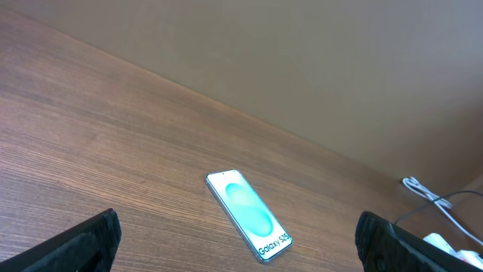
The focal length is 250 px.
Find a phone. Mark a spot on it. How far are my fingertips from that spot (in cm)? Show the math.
Where the fingertips would meet: at (239, 223), depth: about 9.5 cm
Phone: at (267, 239), depth: about 32.5 cm
Forward = object depth - fingertip depth = 32.5 - 9.5 = 23.0 cm
Right of the fingertips: about 3.5 cm
Down from the fingertips: about 10.3 cm
Straight-line distance = sqrt(forward^2 + right^2 + down^2) = sqrt(23.0^2 + 3.5^2 + 10.3^2) = 25.4 cm
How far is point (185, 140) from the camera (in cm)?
42.5
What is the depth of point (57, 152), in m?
0.28
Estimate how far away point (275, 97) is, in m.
0.63
